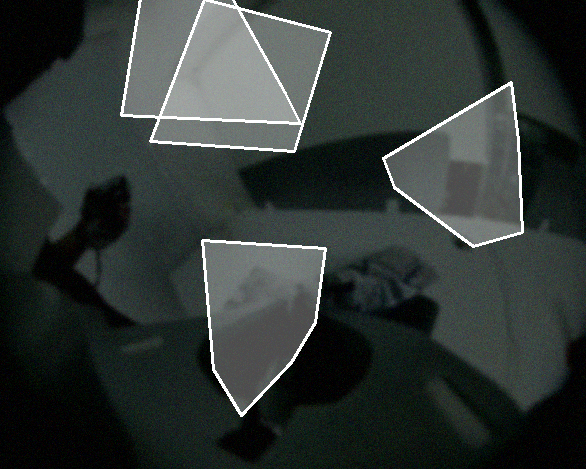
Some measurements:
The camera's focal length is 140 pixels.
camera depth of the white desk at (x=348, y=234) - 38.4 cm.
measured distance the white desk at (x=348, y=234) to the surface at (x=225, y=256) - 44.8 cm.
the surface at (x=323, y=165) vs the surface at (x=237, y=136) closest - The surface at (x=323, y=165).
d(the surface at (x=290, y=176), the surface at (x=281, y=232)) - 21.4 cm.
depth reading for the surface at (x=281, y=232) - 50.5 cm.
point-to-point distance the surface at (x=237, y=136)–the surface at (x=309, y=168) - 54.6 cm.
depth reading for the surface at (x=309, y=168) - 44.3 cm.
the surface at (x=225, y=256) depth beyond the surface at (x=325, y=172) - 8.3 cm.
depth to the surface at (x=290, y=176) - 50.2 cm.
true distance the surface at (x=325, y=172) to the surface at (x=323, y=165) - 2.5 cm.
